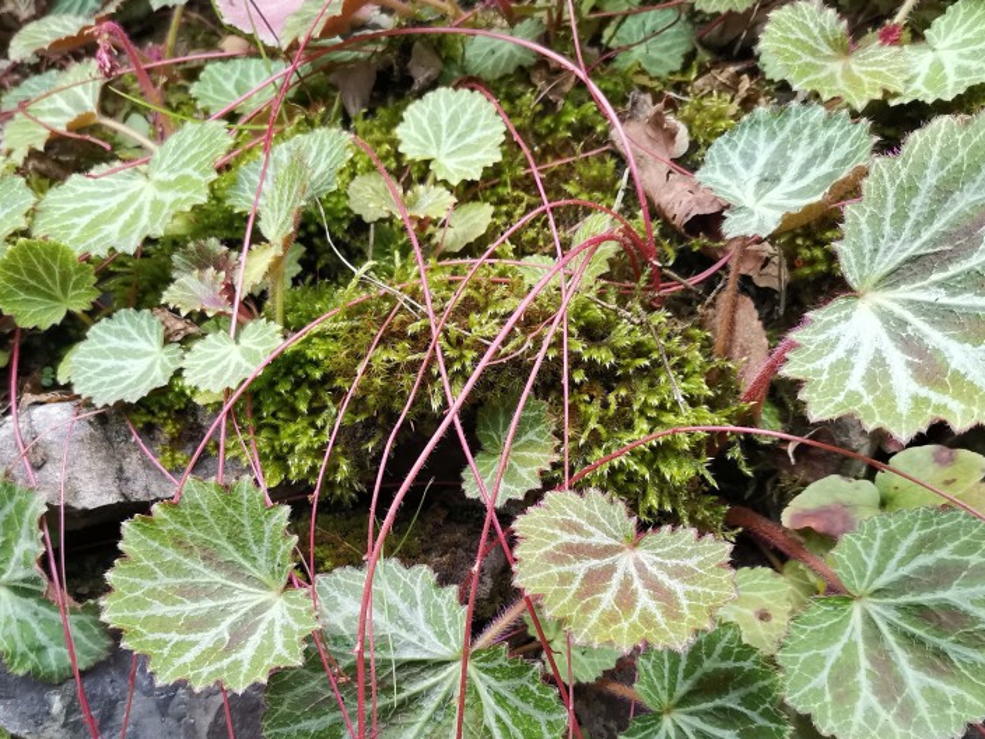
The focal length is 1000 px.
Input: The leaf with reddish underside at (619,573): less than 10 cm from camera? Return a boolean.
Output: false
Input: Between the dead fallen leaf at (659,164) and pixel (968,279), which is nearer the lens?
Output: Pixel (968,279), it seems.
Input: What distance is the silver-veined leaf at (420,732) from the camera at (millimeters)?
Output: Around 228 mm.
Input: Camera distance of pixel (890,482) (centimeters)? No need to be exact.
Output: Depth: 25 cm.
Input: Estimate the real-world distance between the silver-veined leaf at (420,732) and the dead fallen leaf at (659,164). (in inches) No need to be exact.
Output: Just about 7 in.
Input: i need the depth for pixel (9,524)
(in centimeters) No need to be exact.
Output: The camera is 26 cm from pixel (9,524).
